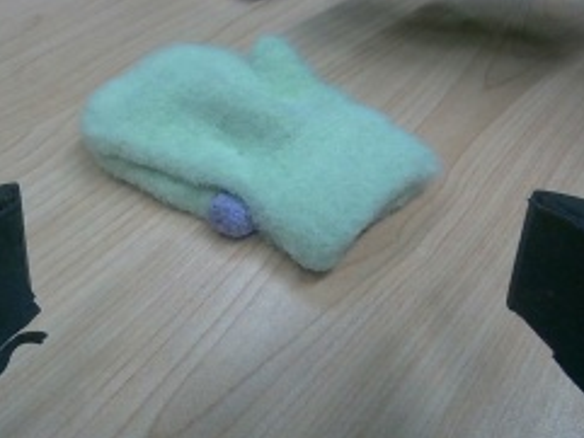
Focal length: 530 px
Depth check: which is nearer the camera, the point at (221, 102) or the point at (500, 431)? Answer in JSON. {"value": "point at (500, 431)"}
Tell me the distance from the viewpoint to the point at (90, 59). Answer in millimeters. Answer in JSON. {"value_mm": 243}
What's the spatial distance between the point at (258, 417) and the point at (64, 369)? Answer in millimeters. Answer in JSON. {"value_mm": 52}
